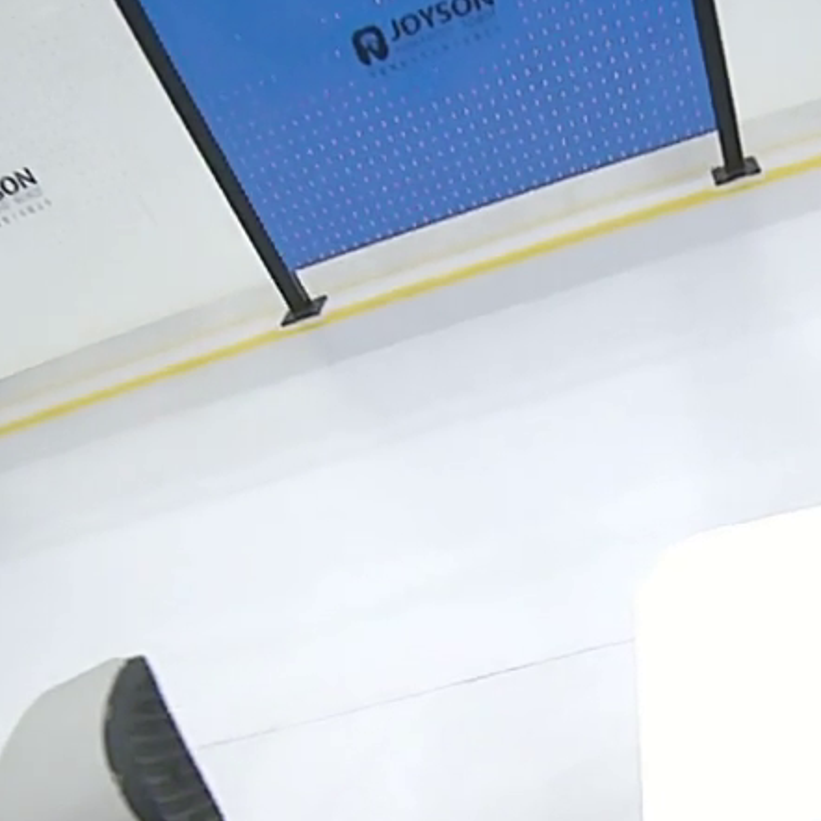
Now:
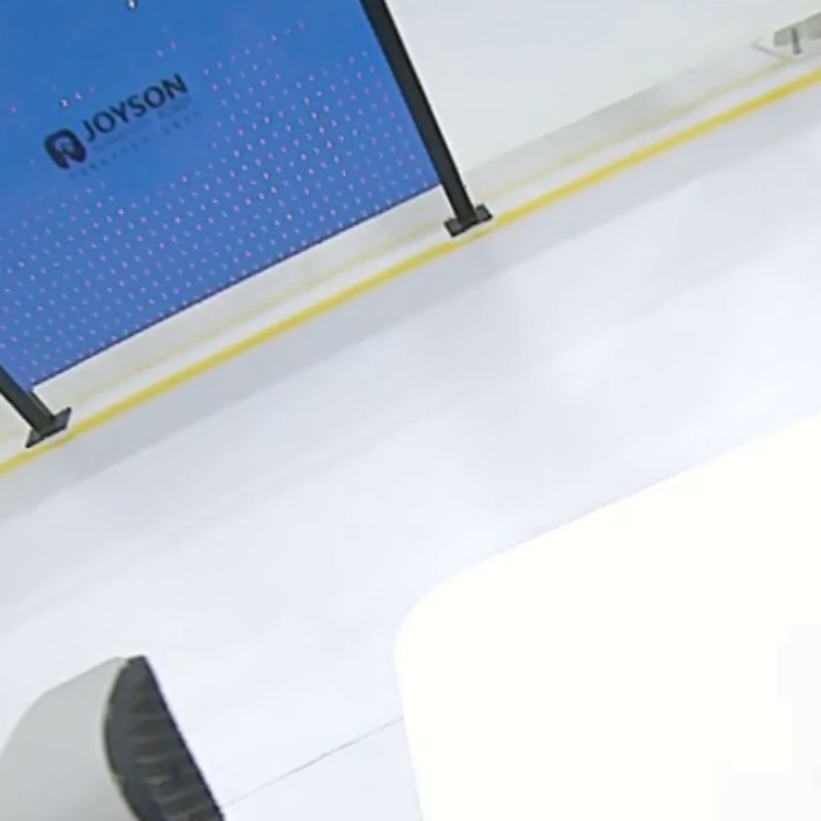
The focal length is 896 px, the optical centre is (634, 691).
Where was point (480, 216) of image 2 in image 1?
[748, 168]
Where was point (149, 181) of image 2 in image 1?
[438, 88]
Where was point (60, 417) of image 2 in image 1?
[316, 302]
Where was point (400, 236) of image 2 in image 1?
[666, 177]
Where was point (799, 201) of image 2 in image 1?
out of view
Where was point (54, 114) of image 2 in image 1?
[366, 9]
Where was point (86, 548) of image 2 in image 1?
[316, 431]
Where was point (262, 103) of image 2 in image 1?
[560, 25]
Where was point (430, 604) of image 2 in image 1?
[682, 554]
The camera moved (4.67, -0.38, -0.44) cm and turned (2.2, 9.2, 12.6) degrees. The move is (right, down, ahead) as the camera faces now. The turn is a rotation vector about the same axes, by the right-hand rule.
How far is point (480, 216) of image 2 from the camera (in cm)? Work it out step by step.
Match in image 1: (748, 168)
Lens distortion: too large to triangulate
Estimated depth ≈ 262.3 cm
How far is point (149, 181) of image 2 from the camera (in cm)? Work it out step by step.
Match in image 1: (438, 88)
Lens distortion: too large to triangulate
Estimated depth ≈ 232.8 cm
